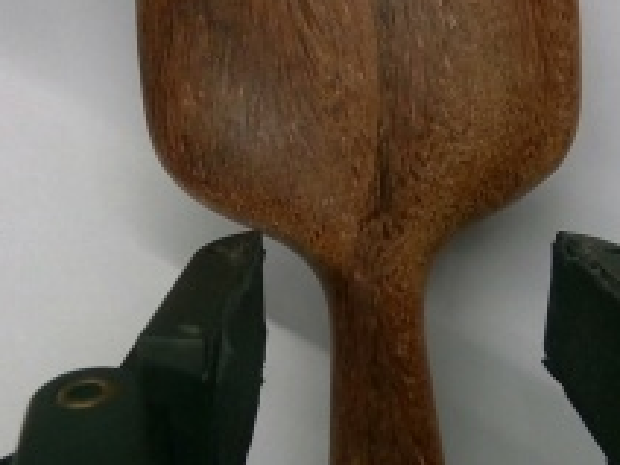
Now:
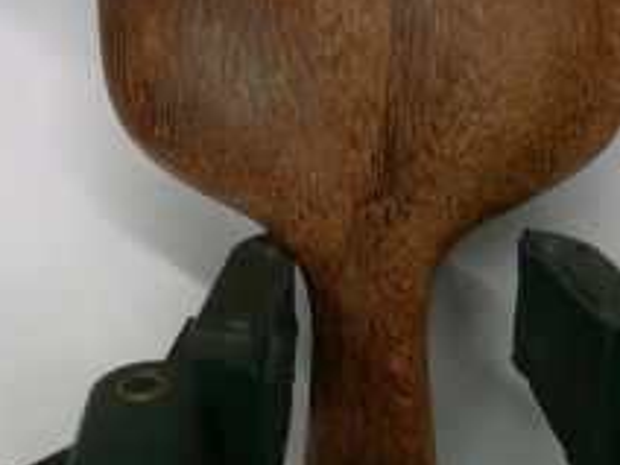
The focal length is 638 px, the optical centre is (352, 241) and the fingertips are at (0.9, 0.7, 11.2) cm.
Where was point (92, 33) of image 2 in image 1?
[134, 96]
